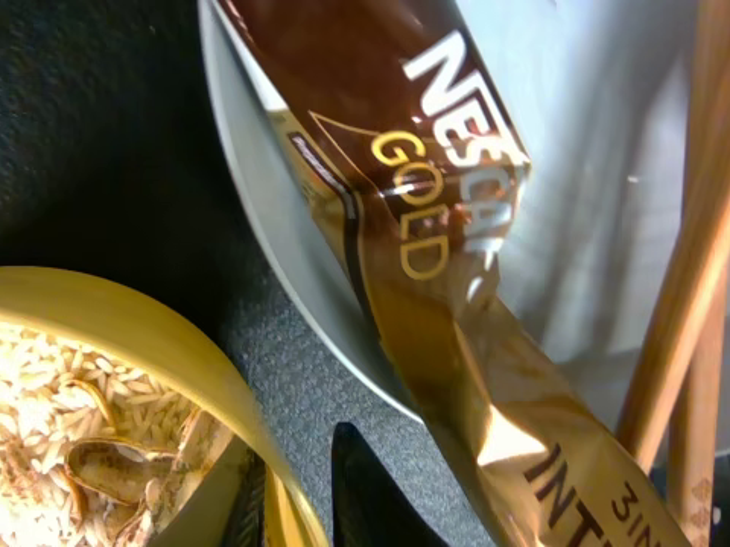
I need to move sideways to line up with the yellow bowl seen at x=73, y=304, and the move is 0.04 meters left.
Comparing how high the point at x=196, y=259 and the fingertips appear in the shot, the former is higher.
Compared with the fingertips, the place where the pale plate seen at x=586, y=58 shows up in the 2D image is higher.
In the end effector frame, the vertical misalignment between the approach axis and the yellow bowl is 0.03 meters up.
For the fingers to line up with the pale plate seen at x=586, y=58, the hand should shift 0.06 meters right.
